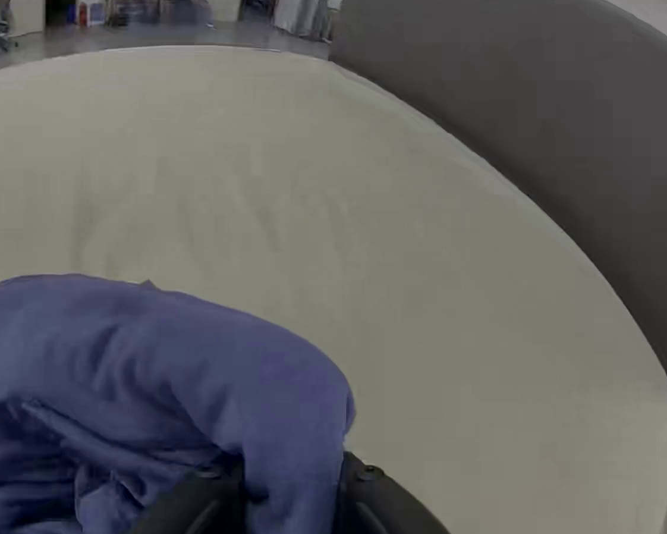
In terms of distance from the camera, by what margin does the point at column 495, row 157 exceed the point at column 455, row 428? -> 508 mm
What's the depth of the point at column 245, row 170 in this frame? -> 347 mm
Which object lies further away from the lens, the point at column 305, row 63 or the point at column 340, row 307? -> The point at column 305, row 63
